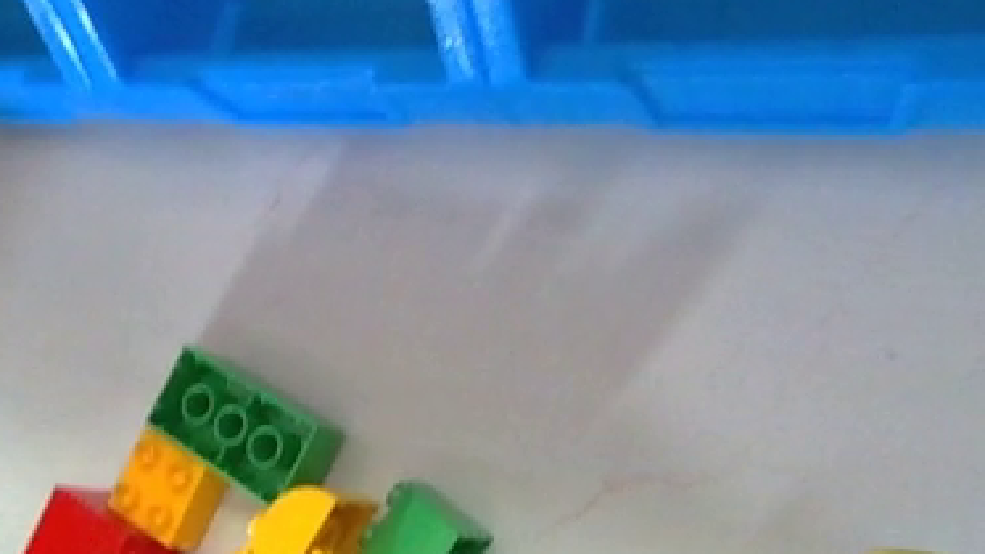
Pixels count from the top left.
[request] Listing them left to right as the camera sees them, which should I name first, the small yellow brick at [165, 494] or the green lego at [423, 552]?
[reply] The small yellow brick.
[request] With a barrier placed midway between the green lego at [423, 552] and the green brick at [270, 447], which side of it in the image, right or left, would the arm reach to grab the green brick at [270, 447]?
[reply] Left.
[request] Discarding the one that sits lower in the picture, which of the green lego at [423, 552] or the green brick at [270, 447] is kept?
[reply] The green brick.
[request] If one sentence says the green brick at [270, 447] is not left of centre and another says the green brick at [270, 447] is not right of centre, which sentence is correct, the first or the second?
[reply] The second.
